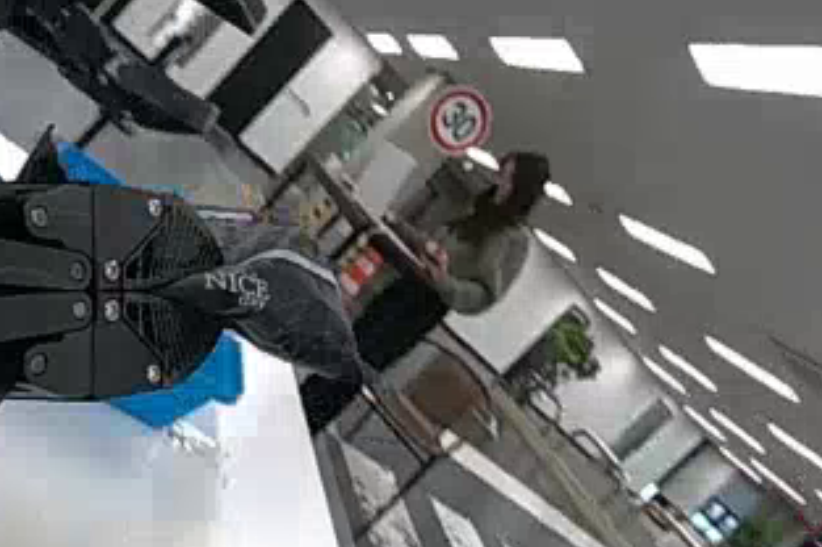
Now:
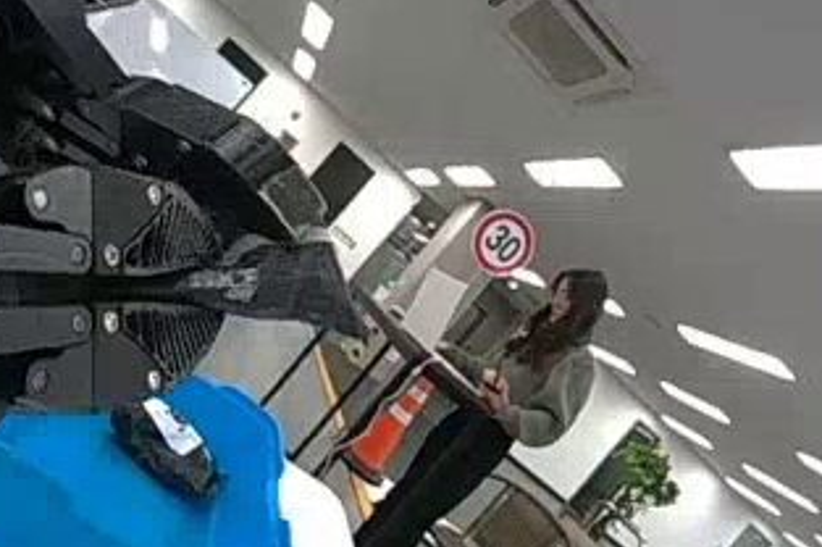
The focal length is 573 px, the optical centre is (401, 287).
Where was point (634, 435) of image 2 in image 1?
[567, 317]
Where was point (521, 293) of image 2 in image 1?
[475, 175]
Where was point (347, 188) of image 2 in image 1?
[303, 48]
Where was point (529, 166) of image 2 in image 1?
[494, 42]
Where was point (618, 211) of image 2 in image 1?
[576, 96]
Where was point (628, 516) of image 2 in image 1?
[553, 388]
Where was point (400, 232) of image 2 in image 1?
[357, 101]
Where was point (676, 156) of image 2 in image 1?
[638, 44]
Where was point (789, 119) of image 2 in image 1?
[749, 15]
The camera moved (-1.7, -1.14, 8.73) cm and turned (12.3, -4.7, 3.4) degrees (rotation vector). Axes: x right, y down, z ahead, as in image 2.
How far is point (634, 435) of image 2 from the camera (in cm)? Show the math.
Match in image 1: (567, 317)
Lens distortion: small
With the camera's turn undone = (567, 317) rotated by (-12.3, 4.7, -3.4) degrees = (632, 434)
Shift in x = 632 - 634 = -2 px, too small to triangulate
Estimated depth ~ 649.7 cm
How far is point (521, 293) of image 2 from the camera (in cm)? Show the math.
Match in image 1: (475, 175)
Lens distortion: small
With the camera's turn undone = (475, 175) rotated by (-12.3, 4.7, -3.4) degrees = (519, 293)
Shift in x = 519 - 521 = -2 px, too small to triangulate
Estimated depth ~ 705.2 cm
